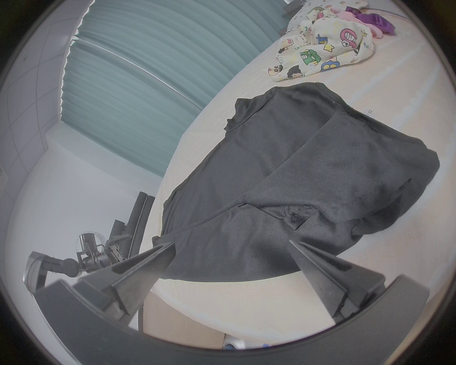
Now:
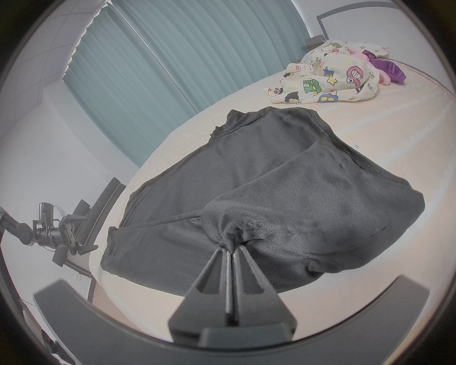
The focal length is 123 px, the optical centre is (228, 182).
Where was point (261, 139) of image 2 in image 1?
[277, 122]
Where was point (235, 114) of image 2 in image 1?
[242, 102]
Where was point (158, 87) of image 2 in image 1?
[156, 97]
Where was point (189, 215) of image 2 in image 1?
[229, 208]
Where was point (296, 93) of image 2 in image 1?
[297, 66]
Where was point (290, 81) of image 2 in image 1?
[287, 56]
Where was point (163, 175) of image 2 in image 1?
[190, 178]
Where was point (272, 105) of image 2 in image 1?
[277, 84]
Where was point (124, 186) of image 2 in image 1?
[153, 197]
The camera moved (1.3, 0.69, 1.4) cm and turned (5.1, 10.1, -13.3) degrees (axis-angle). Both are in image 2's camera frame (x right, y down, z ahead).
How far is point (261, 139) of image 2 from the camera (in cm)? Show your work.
Same point in image 1: (277, 122)
Lens distortion: too large to triangulate
Estimated depth: about 21.1 cm
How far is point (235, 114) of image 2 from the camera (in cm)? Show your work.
Same point in image 1: (242, 102)
Lens distortion: too large to triangulate
Estimated depth: about 35.7 cm
